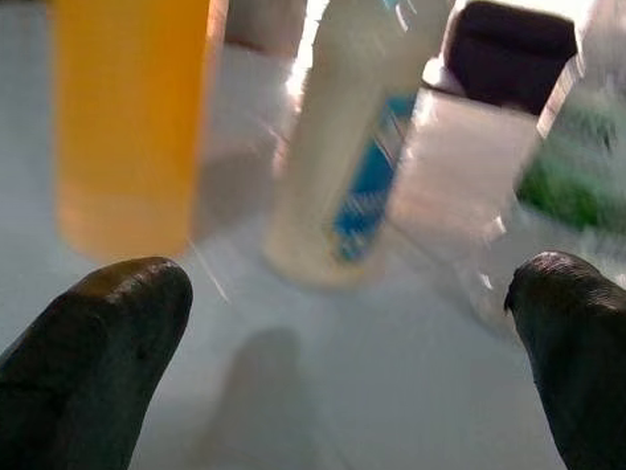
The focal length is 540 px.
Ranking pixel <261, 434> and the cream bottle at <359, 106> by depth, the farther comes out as the cream bottle at <359, 106>.
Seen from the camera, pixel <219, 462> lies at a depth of 13 cm.
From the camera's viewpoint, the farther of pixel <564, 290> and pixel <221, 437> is pixel <221, 437>.
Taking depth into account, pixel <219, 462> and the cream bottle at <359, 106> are 12 cm apart.
